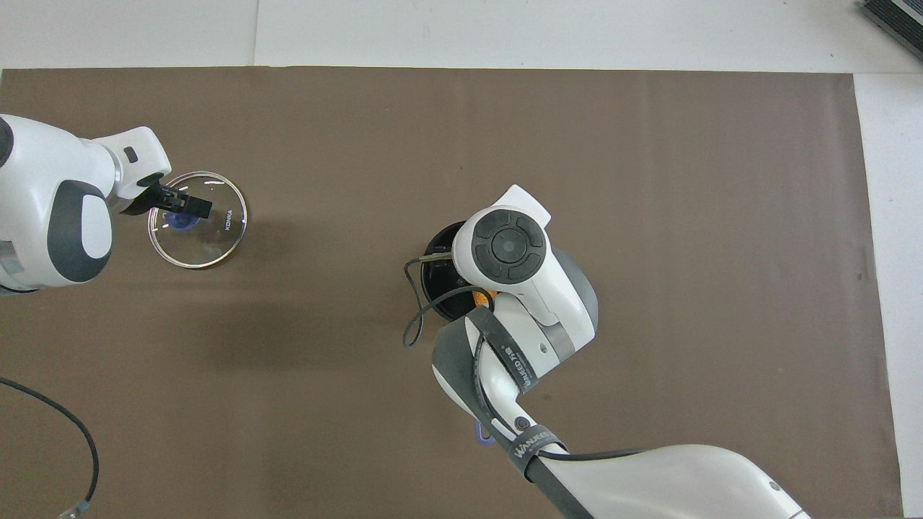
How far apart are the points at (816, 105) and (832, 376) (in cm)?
49.7
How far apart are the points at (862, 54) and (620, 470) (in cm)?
101.5
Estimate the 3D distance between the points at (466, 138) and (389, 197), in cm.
18.2
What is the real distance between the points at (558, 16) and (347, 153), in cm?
48.6
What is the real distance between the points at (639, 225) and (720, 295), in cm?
18.8
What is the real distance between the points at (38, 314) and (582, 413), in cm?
95.4
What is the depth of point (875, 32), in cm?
95.8
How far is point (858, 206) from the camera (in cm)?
89.6
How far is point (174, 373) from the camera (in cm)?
84.6
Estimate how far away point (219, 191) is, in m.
0.888
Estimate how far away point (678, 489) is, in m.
0.361
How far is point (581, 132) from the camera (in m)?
0.922
